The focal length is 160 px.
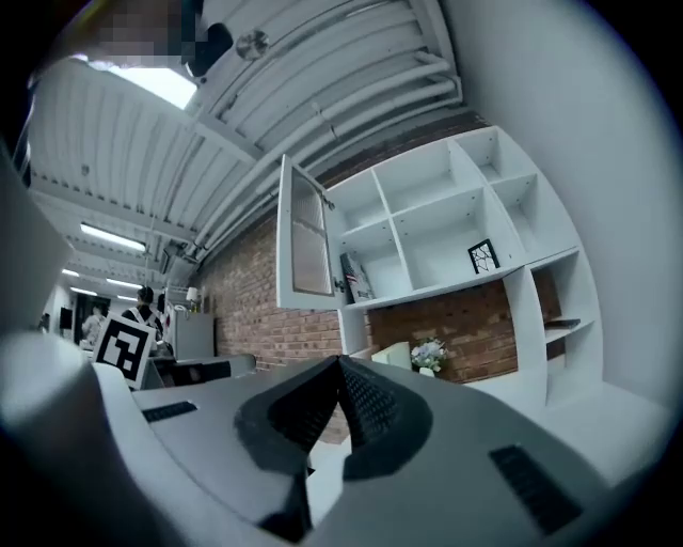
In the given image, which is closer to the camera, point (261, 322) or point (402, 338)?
point (402, 338)

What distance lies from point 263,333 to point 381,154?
68.92 inches

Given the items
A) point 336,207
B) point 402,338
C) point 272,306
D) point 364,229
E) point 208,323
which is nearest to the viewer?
point 364,229

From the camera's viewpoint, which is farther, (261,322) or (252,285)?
(252,285)

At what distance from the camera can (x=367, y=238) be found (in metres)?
0.744

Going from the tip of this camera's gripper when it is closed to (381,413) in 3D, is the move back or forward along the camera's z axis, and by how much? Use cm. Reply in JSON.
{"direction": "back", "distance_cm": 4.3}

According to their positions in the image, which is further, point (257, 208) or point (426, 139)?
point (257, 208)

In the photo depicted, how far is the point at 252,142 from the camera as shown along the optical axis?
3.785ft

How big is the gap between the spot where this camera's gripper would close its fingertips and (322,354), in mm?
960

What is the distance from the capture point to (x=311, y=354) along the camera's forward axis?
990 mm

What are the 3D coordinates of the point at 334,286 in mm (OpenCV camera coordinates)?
(-29, 45, 623)

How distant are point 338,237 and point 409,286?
37.0cm

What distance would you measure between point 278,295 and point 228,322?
1695mm

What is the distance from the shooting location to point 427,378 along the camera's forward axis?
0.237ft

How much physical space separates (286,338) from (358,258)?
2.569ft

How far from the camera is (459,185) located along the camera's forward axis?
0.642 meters

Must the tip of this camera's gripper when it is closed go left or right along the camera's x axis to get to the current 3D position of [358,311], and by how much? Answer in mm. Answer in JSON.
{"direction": "right", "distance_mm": 83}

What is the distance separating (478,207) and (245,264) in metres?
1.961

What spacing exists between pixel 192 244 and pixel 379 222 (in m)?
2.542

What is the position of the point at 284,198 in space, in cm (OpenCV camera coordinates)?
(-19.8, -26.5, 50.6)

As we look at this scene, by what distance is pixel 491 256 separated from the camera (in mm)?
526

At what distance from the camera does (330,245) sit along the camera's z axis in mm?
690

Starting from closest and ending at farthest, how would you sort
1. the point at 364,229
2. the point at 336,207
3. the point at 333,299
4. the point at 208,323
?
the point at 333,299
the point at 364,229
the point at 336,207
the point at 208,323

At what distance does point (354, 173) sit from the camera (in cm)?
114.4

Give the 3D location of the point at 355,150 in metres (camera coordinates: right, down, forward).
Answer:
(0.120, -1.086, 1.191)

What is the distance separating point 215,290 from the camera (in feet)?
6.381

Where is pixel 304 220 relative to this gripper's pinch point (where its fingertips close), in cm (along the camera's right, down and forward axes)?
(-13.3, -25.7, 46.9)
